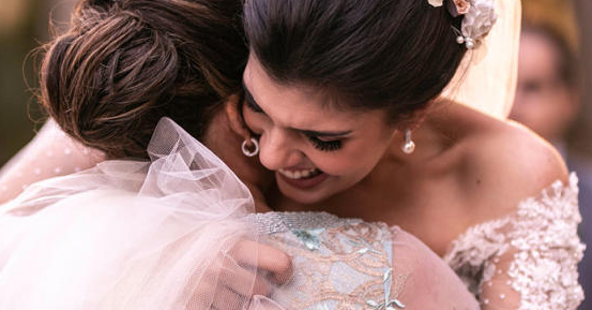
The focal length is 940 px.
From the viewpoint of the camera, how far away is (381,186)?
7.97 ft

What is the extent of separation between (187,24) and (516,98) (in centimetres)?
270

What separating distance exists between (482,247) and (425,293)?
404 millimetres

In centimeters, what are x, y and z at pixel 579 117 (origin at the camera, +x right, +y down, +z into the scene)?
(273, -36, 922)

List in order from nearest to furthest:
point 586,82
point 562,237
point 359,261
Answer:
point 359,261 → point 562,237 → point 586,82

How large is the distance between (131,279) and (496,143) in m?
1.02

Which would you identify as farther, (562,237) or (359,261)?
(562,237)

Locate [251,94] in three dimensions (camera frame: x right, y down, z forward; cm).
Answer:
(-10, -13, 205)

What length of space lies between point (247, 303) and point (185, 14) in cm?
66

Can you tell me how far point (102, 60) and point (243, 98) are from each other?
14.1 inches

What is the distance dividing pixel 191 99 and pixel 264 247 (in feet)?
1.40

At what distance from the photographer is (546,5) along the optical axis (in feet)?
49.1

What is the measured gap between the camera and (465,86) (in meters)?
2.50

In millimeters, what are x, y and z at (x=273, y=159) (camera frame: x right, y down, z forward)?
(-48, 9, 2010)

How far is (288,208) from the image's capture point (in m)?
2.30

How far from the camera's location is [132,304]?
1747 mm

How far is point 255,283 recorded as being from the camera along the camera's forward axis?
1.82m

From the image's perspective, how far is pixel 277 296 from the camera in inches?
73.0

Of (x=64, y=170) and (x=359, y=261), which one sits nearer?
(x=359, y=261)

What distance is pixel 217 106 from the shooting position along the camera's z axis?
2.15 metres

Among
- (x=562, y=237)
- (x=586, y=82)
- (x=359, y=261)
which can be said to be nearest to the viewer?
(x=359, y=261)

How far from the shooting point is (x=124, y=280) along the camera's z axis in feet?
5.79
